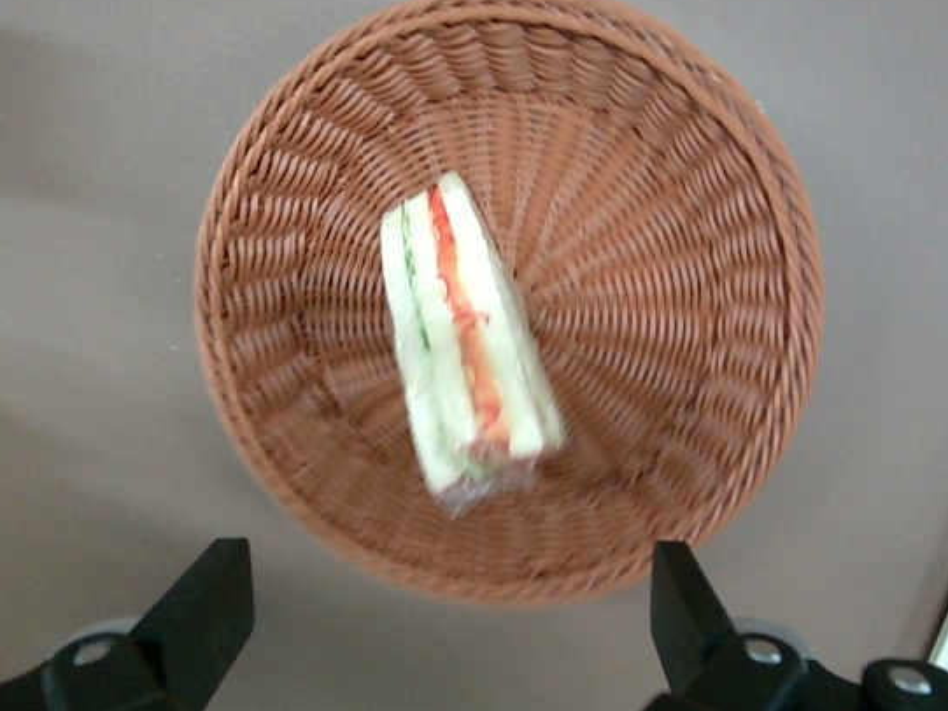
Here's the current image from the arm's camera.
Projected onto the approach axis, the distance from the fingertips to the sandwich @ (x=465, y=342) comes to 0.121 metres.
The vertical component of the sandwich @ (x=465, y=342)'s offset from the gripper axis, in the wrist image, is 0.029 metres up.
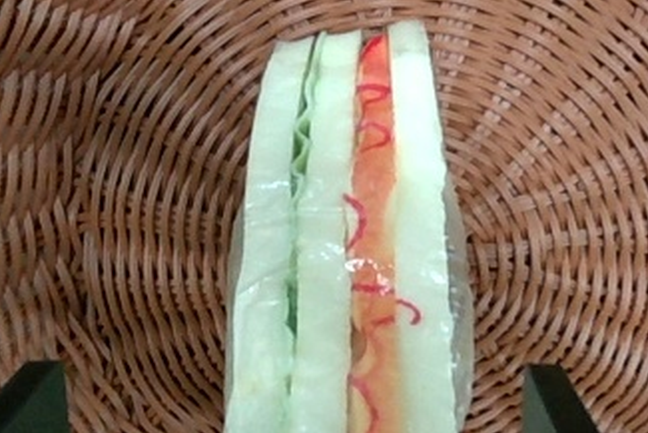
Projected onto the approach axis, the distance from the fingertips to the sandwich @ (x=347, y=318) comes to 0.009 metres.
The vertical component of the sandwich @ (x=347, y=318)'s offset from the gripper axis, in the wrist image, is 0.009 metres up.
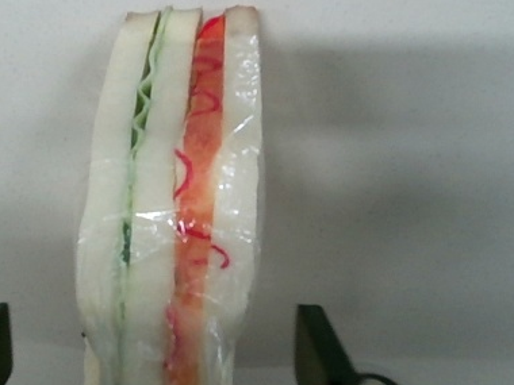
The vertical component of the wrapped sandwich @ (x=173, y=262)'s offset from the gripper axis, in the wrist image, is 0.030 metres up.
